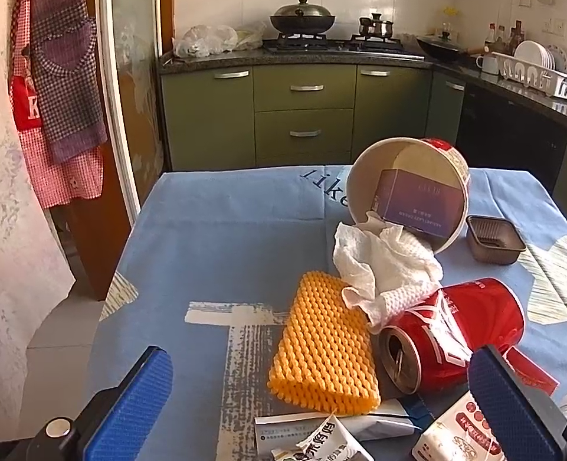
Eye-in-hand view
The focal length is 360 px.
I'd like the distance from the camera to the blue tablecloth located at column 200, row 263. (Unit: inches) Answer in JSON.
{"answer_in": 15.2}

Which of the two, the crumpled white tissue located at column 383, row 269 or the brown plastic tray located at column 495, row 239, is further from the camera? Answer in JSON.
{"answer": "brown plastic tray"}

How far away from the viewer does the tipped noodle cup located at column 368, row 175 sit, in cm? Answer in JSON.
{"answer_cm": 39.6}

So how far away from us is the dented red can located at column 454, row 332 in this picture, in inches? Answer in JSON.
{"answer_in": 9.1}

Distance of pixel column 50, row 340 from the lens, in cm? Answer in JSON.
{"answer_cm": 113.3}

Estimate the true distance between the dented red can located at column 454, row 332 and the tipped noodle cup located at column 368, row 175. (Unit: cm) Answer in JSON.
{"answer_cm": 21.4}

